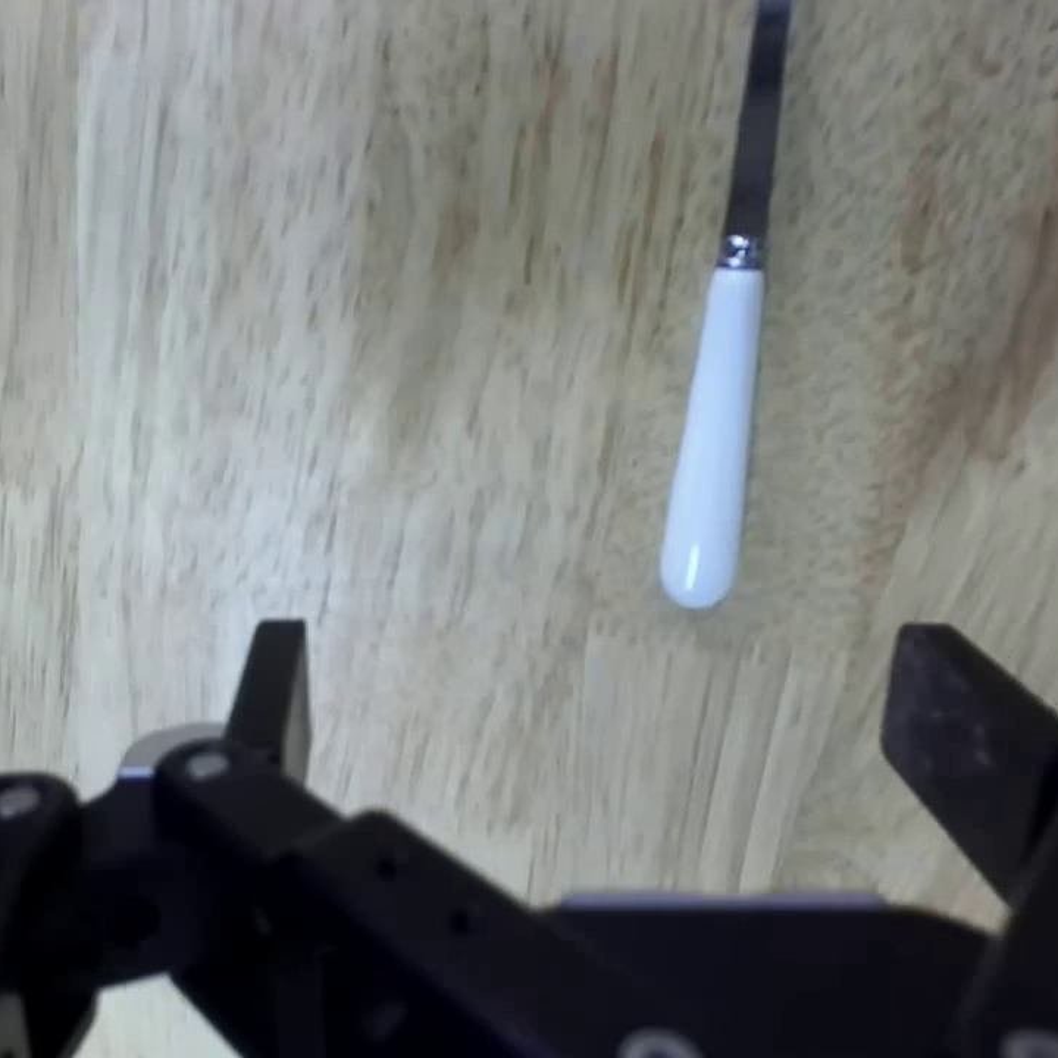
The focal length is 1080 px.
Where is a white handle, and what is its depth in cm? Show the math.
Pixel: (713, 450)
Edge pixels: (692, 606), (740, 269)
Size in the image = sqrt((740 - 692)^2 + (606 - 269)^2) = 340 px
Actual size ≈ 6.0 cm
Depth = focal length * actual size / size in the image = 1080 * 6.0 / 340 = 19.1 cm
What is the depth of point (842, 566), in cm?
19.9
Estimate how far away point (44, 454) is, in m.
0.208
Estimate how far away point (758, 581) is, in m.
0.202
